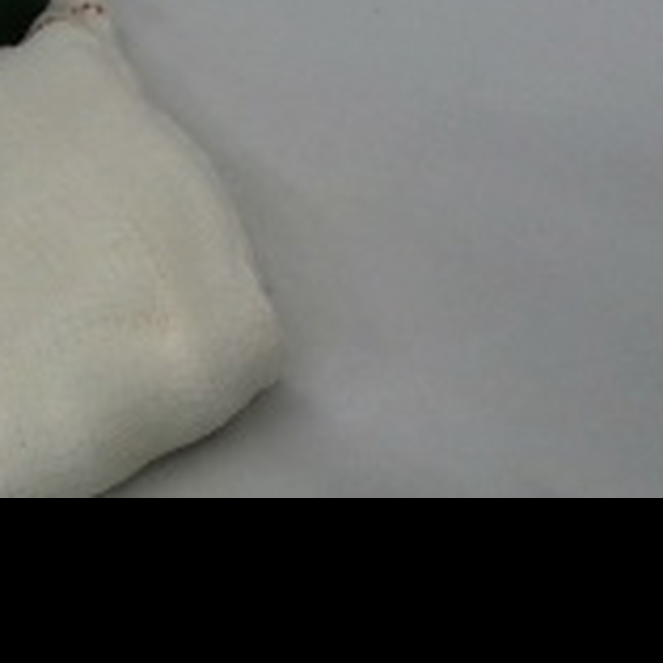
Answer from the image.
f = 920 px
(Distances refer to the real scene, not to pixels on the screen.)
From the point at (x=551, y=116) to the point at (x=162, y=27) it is 9.0 cm.
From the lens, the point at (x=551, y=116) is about 17.4 cm away.
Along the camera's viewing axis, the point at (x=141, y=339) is 14.2 cm out.
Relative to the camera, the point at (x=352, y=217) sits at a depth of 16.6 cm.
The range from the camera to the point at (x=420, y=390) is 14.2 cm.
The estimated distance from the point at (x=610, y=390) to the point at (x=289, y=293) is 5.4 cm.
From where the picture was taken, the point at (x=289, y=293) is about 15.8 cm away.
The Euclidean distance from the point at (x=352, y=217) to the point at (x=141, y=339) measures 4.6 cm.
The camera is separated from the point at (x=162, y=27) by 21.1 cm.
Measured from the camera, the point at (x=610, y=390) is 13.7 cm away.
